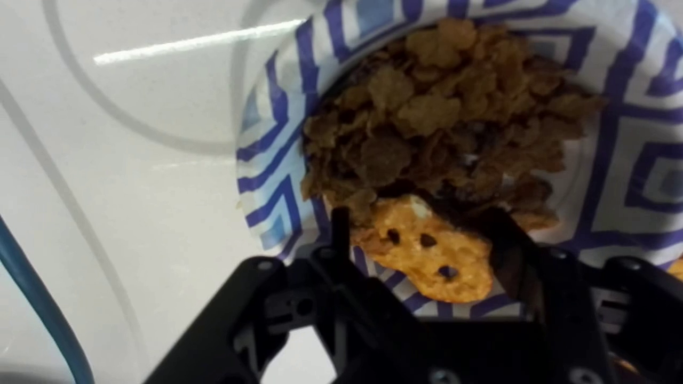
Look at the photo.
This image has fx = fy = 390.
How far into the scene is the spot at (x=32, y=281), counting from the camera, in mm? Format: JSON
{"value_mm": 189}
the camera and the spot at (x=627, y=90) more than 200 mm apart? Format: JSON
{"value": false}
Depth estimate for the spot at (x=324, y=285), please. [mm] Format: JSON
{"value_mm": 110}
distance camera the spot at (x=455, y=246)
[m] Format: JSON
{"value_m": 0.142}
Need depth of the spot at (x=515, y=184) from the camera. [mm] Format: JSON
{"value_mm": 145}
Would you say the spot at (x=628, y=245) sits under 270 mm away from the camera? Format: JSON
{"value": true}
